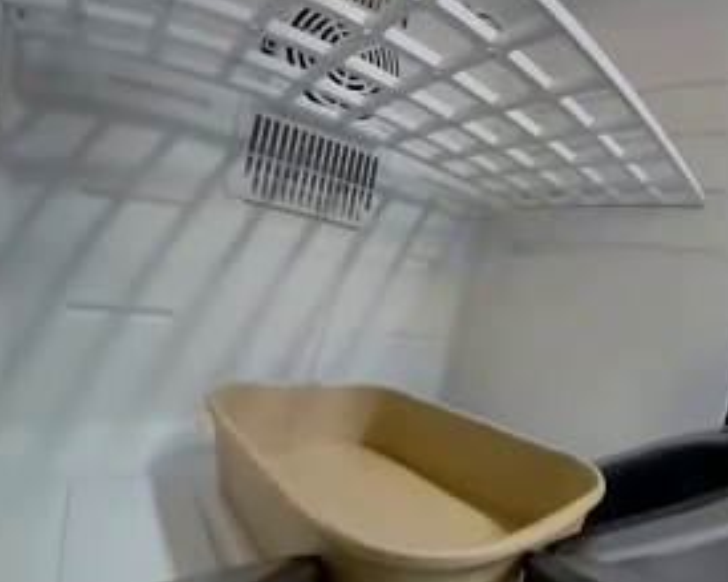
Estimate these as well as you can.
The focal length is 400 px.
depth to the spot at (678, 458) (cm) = 13.4
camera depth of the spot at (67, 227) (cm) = 19.0
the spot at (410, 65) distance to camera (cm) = 28.6
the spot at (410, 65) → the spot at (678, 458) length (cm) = 30.3
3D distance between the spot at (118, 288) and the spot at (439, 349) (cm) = 23.8
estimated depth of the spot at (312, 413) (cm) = 17.5
